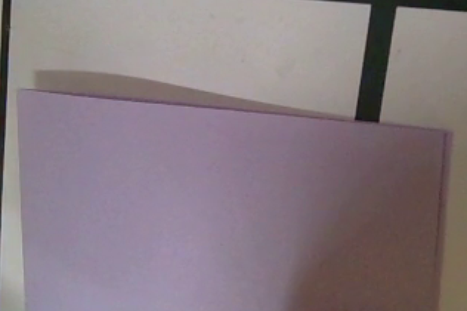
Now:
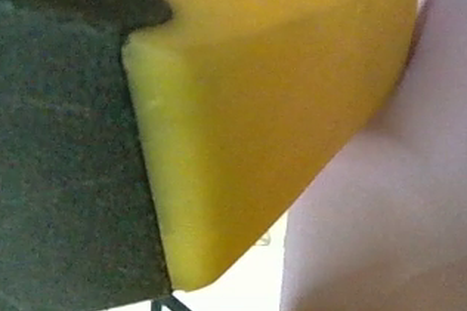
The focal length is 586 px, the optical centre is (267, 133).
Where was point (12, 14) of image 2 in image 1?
out of view
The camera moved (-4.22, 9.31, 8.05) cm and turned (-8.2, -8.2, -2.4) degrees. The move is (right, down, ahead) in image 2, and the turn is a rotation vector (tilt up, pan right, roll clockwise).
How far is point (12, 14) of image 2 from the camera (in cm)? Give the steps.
In image 1: out of view, so can't triangulate
Depth ≈ 3.8 cm
